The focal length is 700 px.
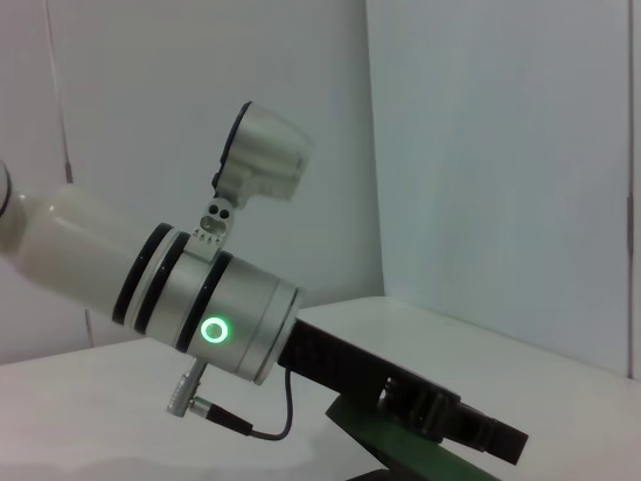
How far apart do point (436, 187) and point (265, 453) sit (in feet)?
1.326

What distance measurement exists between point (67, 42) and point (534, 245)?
492 millimetres

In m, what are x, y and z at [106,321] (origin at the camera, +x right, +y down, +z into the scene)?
(-0.227, 0.086, 0.759)

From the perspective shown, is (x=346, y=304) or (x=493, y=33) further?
(x=346, y=304)

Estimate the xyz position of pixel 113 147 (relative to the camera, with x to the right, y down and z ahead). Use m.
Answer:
(-0.212, -0.095, 0.739)

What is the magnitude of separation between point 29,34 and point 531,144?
484 millimetres

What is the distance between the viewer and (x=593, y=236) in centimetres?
61.1

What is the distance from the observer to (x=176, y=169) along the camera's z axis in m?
0.776

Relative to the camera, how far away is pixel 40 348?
727 millimetres

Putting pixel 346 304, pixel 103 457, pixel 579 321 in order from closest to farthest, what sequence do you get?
pixel 103 457, pixel 579 321, pixel 346 304

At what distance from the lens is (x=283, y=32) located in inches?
32.12

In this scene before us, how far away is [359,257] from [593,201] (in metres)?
0.369

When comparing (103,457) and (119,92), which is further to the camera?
(119,92)

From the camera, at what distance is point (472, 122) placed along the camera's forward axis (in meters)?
0.725

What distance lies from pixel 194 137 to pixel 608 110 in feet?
1.391

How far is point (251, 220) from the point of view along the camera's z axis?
32.69 inches

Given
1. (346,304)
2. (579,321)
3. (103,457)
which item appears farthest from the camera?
(346,304)

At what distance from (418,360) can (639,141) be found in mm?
271

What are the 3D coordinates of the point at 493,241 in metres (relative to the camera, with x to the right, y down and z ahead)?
(0.178, 0.001, 0.724)

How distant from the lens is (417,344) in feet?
2.344

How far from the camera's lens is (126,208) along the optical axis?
0.754 metres

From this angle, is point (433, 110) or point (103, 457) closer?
point (103, 457)

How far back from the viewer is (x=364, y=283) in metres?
0.930
